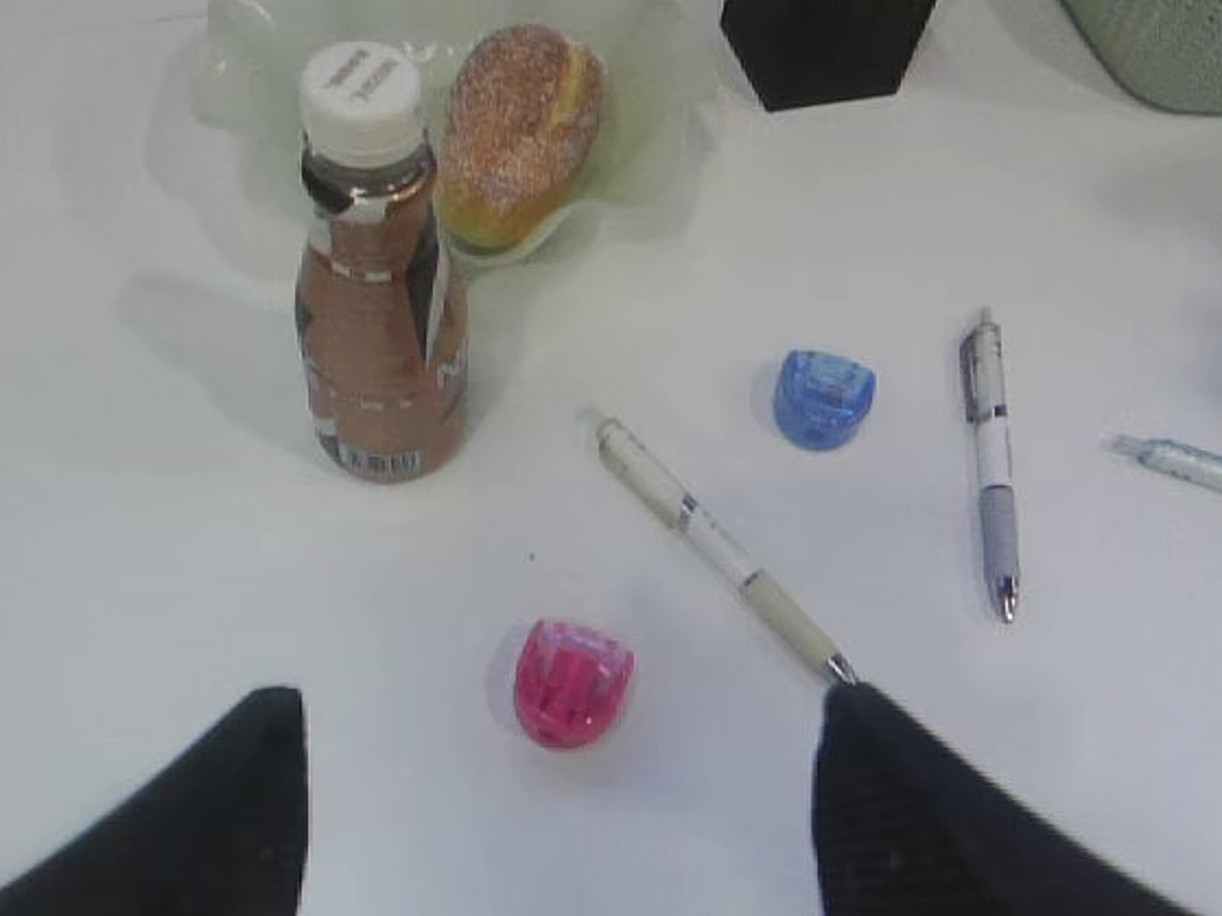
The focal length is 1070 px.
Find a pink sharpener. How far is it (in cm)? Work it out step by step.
Pixel: (567, 680)
Edge pixels: (553, 748), (587, 628)
Span in the image = √((587 - 553)² + (748 - 628)²) = 125 px
Physical span ≈ 4.2 cm
Distance from the camera = focal length · physical span / span in the image = 1070 · 4.2 / 125 = 36.0 cm
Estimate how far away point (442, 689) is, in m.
0.37
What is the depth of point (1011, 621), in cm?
39.1
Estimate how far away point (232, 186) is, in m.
0.48
